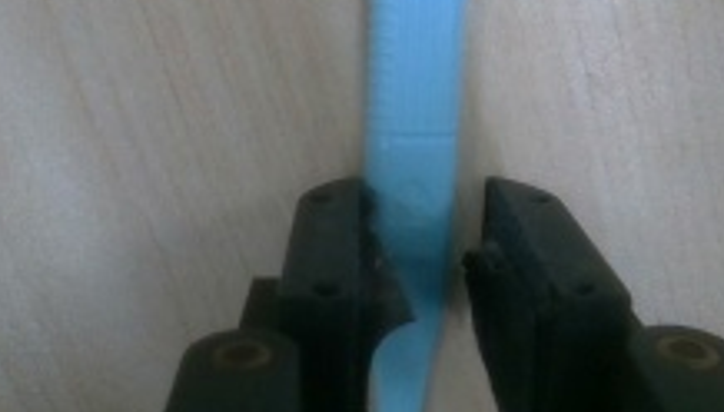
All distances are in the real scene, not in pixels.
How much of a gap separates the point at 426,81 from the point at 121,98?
0.047m

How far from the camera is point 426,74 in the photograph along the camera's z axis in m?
0.093

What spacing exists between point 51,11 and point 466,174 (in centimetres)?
6.4

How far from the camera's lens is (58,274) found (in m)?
0.117

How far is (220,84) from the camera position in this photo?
0.352 ft

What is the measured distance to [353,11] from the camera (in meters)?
0.104

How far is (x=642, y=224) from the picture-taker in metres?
0.115

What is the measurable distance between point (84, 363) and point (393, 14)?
7.8 centimetres

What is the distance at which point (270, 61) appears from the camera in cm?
10.6

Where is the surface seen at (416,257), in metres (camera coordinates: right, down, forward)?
(0.007, 0.007, 0.097)

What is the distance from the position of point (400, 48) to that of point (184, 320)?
59 millimetres

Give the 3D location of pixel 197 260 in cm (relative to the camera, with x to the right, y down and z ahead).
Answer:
(-2.6, 0.9, 11.7)

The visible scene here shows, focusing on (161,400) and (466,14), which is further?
(161,400)

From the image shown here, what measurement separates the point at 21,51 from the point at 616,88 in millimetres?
88

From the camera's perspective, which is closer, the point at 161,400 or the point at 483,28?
the point at 483,28

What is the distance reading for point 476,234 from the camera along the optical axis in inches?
3.97

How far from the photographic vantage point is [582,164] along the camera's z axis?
11.2 centimetres

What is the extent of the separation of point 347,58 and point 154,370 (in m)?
0.062

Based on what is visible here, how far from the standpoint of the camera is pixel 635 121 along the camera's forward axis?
10.9 cm

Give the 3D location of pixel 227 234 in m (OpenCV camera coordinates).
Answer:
(-0.021, 0.004, 0.115)
